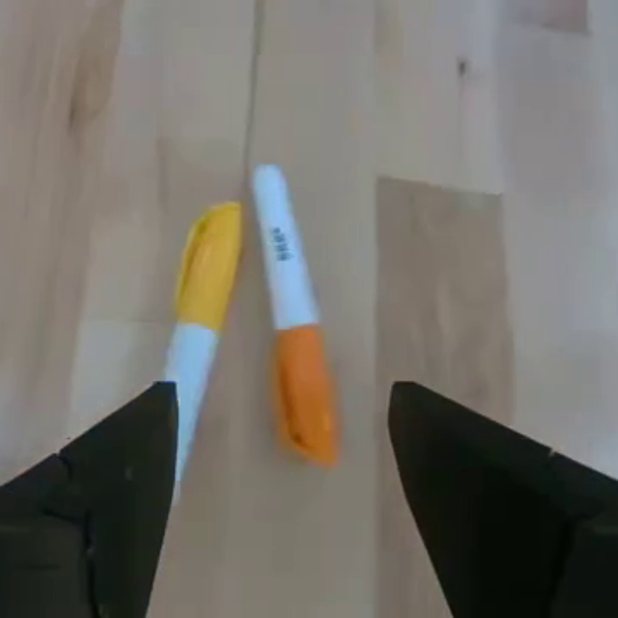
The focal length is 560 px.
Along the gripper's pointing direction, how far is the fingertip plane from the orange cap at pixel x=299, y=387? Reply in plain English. For the fingertips to be even with the orange cap at pixel x=299, y=387, the arm must advance 1.5 in.
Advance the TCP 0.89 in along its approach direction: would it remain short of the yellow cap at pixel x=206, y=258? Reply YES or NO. YES
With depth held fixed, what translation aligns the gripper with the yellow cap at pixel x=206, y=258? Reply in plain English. Aiming the tool tip at the yellow cap at pixel x=206, y=258 without moving forward requires 0.8 in left and 0.7 in up.
